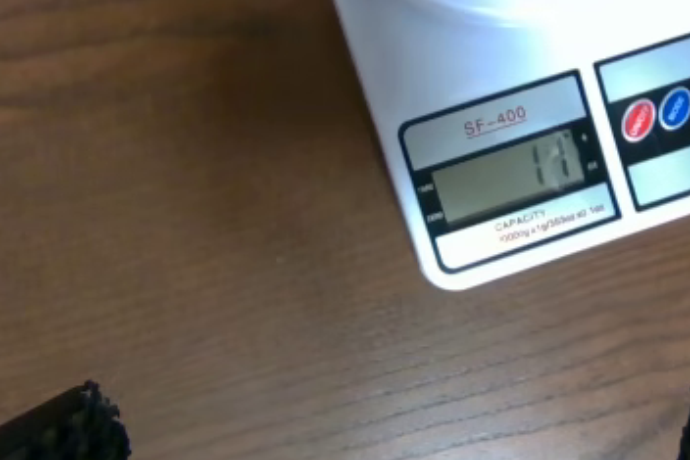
1. What translation, sideways and vertical only, points the jaws at the white scale near (x=587, y=108) in metres? No need to be exact.
0.06 right and 0.01 up
2. How far to the left or right of where the gripper is pointing is the display near (x=530, y=169) in metres? No need to be exact.
0.04 right
3. Estimate depth: the white scale near (x=587, y=108). Use metres. No need to be exact.
0.22
4. Give the depth of the display near (x=530, y=169) relative to the camera. Use metres. No need to be exact.
0.22
